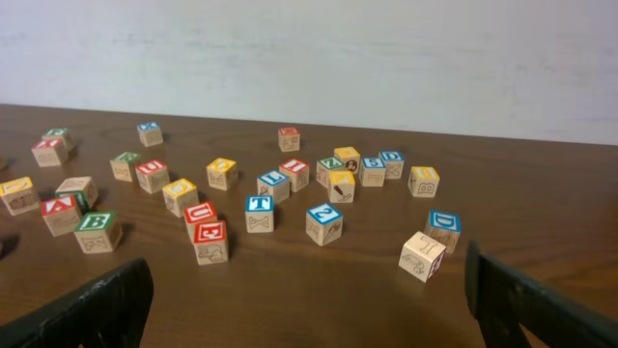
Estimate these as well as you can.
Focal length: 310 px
To drag a selection box from the center of the green-bordered cube at column 99, row 228 to the center of the red-faced cube at column 294, row 168 in top-origin pixel coordinates, would the y displacement be negative or positive?
negative
If the block at column 423, row 249 were moved farther out on its current side of the gripper, which way would it go in the image, right or left?
right
Starting from the middle of the photo, should the arm slide right or left to avoid the green-bordered cube at column 99, row 228?
right
If the camera wanted to lean toward the block at column 423, row 249, which way would it lean, left or right?
right
Which side of the red-faced cube at column 294, row 168, left or right in the camera view, faces away from the green-bordered cube at column 99, row 228?
right
